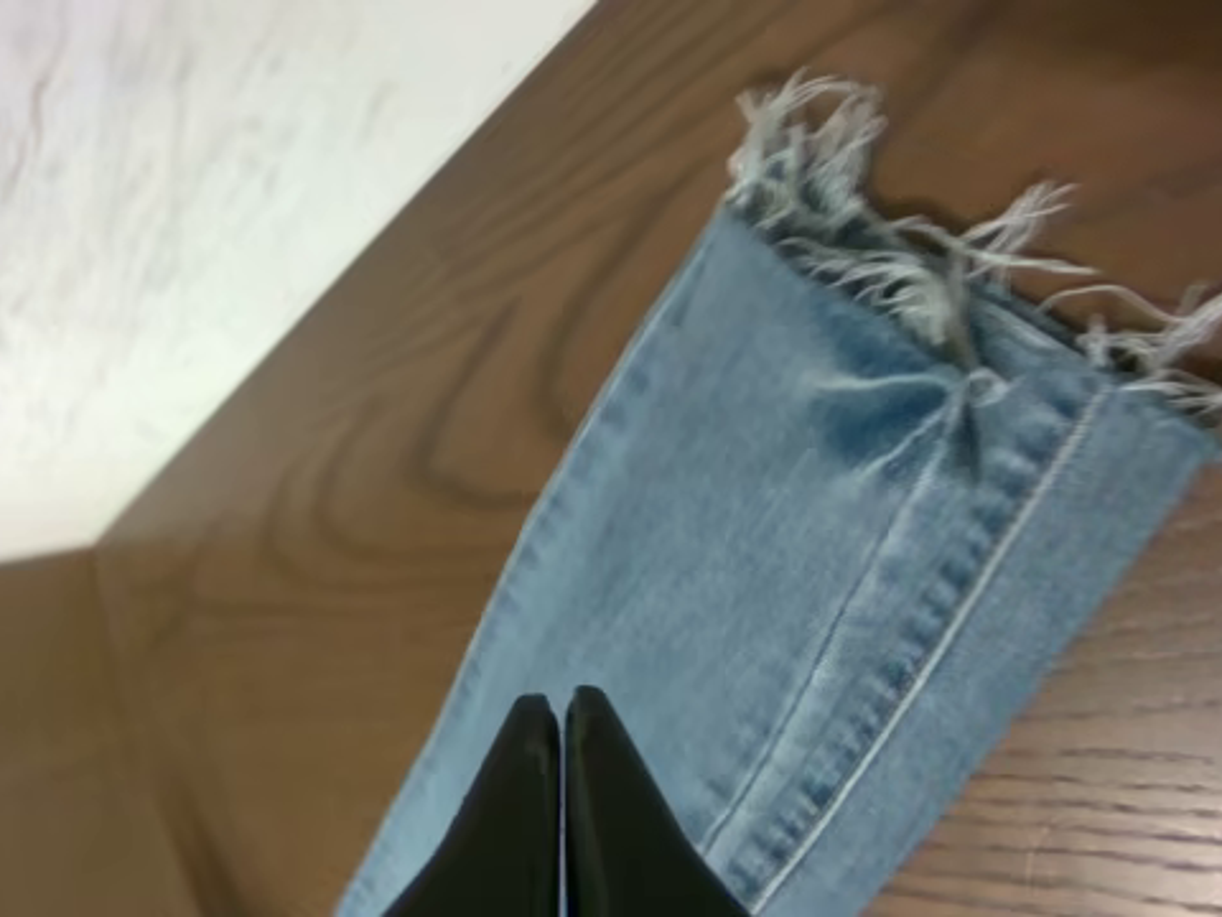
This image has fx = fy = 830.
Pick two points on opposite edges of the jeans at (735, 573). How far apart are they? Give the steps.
Actual size ≈ 15.5 cm
Edges: (557, 476), (1006, 720)
Size in the image = sqrt((1006 - 557)^2 + (720 - 476)^2) = 511 px
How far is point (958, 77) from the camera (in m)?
0.175
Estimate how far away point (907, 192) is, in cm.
18.7
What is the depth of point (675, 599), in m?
0.260
